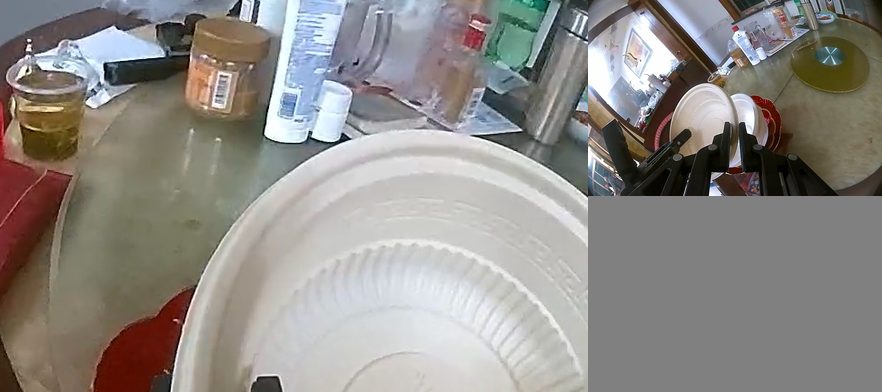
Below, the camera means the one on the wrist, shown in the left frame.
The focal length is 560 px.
In this image, is the jar seen at (227, 68) narrower than 0.1 m?
=> Yes
At what distance from the camera does the large white ribbed plate seen at (432, 360) appear? [meters] Leave out the unit.
=> 0.147
Work out how far the red plates seen at (132, 379) is from the camera's viewpoint. [meters] Leave out the unit.
=> 0.227
